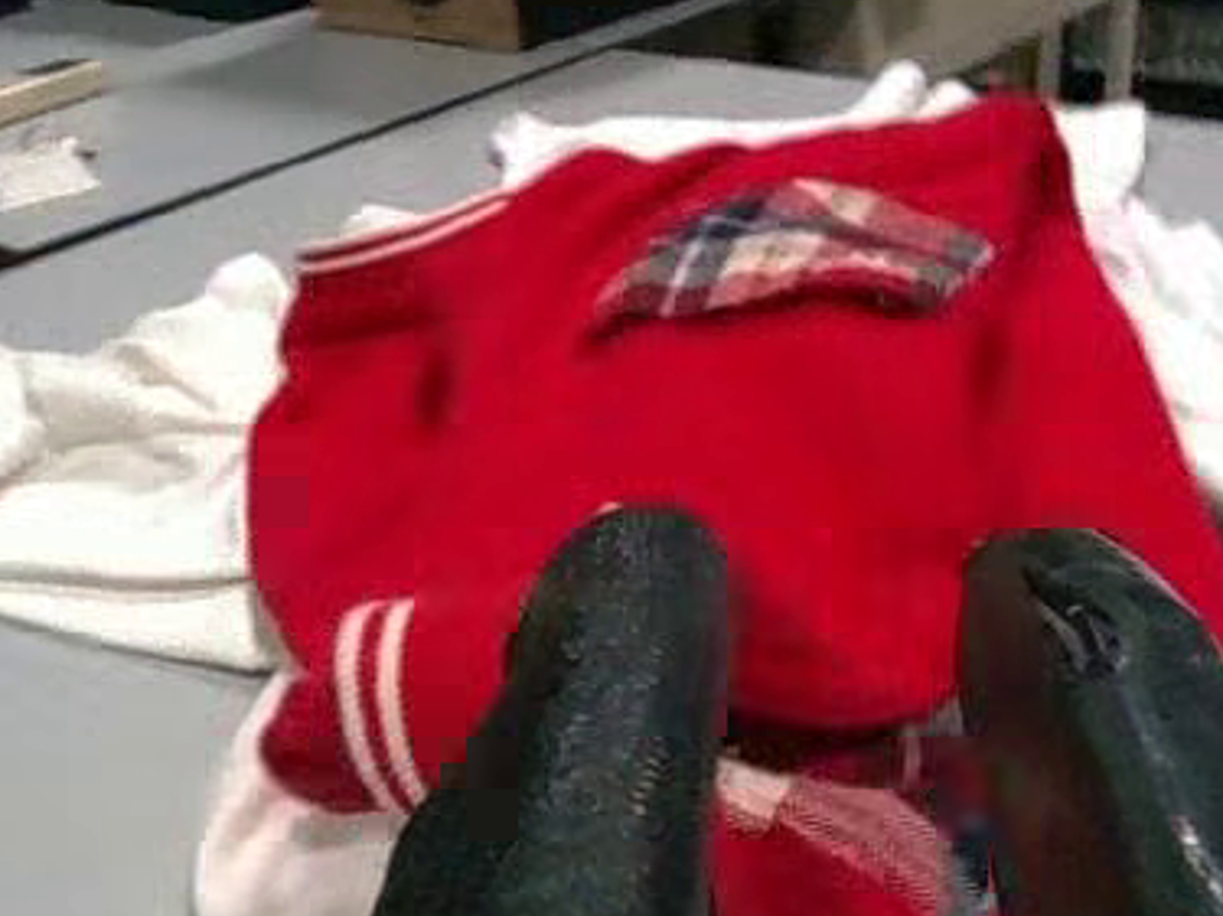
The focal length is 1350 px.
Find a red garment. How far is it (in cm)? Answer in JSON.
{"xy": [471, 402], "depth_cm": 29.7}
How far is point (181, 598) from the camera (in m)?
0.352
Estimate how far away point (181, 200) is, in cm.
65.8
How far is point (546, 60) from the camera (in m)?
0.818
